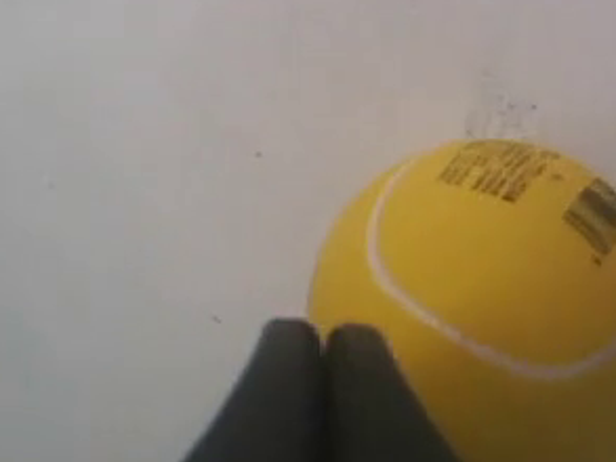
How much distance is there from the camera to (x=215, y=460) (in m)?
0.088

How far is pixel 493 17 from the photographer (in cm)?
19.3

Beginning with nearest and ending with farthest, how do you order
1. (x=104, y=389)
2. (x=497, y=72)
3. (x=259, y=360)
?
(x=259, y=360) → (x=497, y=72) → (x=104, y=389)

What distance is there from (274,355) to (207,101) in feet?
0.351

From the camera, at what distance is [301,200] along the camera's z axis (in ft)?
0.672

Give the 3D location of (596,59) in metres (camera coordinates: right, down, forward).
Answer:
(0.054, -0.032, 0.191)

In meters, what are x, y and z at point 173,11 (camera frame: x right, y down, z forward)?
(-0.027, -0.044, 0.204)

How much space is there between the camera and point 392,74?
0.650 feet

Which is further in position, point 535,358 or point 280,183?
point 280,183

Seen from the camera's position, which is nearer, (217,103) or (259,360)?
(259,360)

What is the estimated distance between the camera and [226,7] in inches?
7.95

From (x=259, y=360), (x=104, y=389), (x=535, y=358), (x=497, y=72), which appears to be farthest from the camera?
(x=104, y=389)

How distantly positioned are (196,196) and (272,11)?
0.132 feet

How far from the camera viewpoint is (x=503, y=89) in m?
0.195

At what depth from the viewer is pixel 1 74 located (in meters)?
0.212

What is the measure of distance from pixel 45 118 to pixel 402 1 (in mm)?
77

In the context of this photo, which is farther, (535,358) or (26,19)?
(26,19)

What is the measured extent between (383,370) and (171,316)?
11.4 cm

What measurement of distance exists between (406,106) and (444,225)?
2.16 inches

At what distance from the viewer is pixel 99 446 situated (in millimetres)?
221

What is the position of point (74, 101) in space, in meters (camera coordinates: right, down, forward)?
(-0.047, -0.026, 0.210)

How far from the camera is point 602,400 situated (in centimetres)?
15.0
